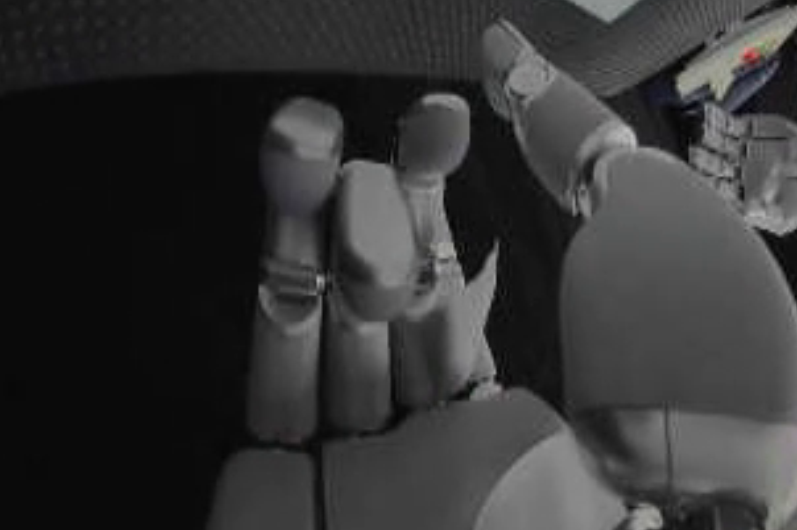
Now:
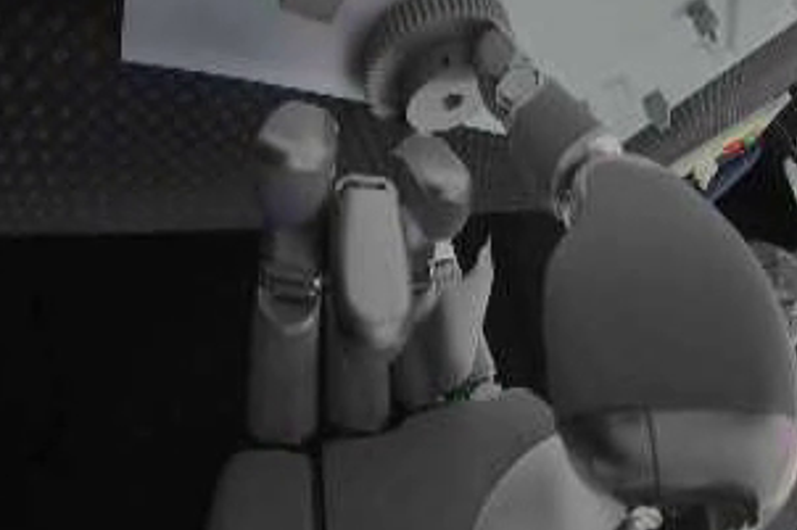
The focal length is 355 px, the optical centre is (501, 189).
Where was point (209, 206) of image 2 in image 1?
[223, 39]
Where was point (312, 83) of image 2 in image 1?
out of view
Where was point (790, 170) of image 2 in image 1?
out of view
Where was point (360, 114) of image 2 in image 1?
out of view
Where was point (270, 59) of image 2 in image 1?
out of view
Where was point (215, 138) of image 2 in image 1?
out of view
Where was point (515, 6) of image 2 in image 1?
out of view
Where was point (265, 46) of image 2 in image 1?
out of view
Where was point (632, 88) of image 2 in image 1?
out of view
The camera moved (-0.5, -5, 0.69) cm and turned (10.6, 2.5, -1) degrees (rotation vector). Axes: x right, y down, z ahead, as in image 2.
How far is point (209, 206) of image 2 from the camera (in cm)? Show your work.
In image 1: (223, 39)
Lens distortion: too large to triangulate
Depth ~ 15.7 cm
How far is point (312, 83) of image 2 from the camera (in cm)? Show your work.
In image 1: out of view, so can't triangulate
Depth ~ 12.2 cm
